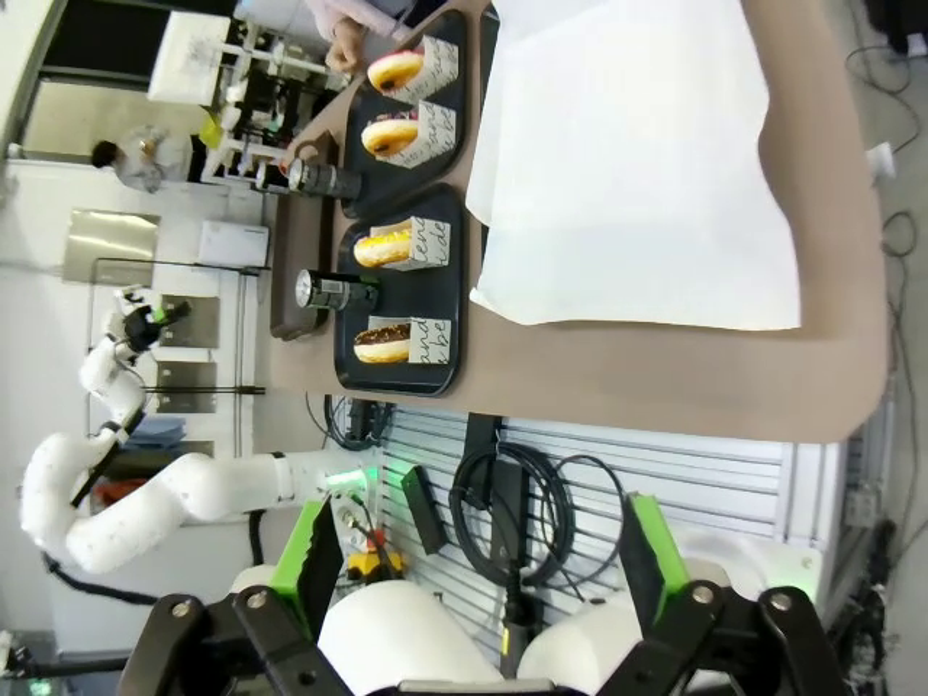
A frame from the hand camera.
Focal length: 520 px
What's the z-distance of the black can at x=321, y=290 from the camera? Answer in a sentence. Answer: The black can at x=321, y=290 lies at roughly 69.0 centimetres from the camera.
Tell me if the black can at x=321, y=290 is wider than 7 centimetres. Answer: no
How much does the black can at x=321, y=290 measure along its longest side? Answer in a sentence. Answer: The longest visible dimension of the black can at x=321, y=290 is 12.2 centimetres.
